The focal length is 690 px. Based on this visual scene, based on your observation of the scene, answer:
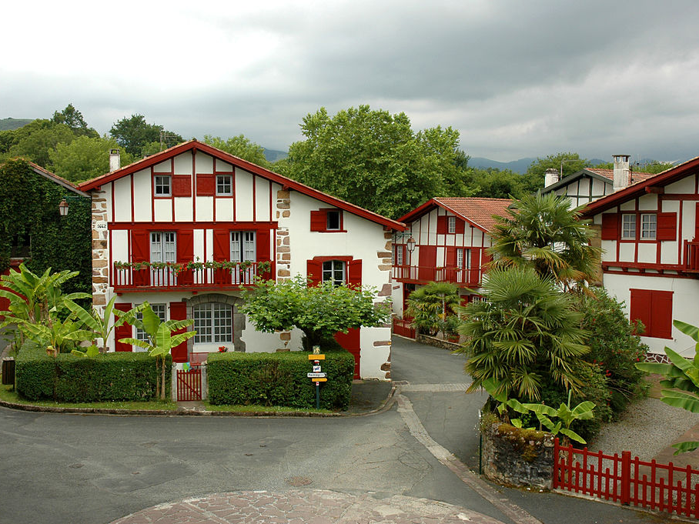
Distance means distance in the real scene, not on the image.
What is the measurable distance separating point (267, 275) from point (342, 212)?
3.64m

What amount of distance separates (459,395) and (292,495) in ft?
38.1

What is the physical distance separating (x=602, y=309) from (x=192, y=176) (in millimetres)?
14564

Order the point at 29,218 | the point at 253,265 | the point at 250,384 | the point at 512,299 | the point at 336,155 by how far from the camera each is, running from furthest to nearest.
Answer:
the point at 336,155 > the point at 29,218 > the point at 253,265 > the point at 250,384 > the point at 512,299

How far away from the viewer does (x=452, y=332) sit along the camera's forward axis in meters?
35.5

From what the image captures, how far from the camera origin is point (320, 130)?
167ft

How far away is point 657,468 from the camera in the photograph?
14.9 metres

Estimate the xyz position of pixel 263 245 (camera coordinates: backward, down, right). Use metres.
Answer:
(-25.22, -0.60, -3.17)

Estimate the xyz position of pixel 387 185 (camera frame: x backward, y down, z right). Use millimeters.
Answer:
(-47888, -5375, 2657)

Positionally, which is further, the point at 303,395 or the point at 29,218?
the point at 29,218

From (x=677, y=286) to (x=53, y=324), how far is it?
20.6 m

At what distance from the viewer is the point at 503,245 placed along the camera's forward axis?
18312mm

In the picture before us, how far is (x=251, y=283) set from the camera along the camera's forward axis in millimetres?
24872

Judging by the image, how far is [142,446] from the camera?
16.1 meters

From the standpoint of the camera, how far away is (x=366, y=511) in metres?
12.4

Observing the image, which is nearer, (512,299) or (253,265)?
(512,299)

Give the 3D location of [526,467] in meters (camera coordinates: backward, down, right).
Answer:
(-13.85, 4.14, 3.56)

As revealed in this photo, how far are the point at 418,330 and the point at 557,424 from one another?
2318cm

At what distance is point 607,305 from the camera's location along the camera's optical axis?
66.8ft

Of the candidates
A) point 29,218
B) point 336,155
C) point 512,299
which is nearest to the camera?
point 512,299

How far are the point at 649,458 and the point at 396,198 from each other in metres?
33.9

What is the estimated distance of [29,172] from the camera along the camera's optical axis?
119 feet

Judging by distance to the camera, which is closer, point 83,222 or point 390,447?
point 390,447
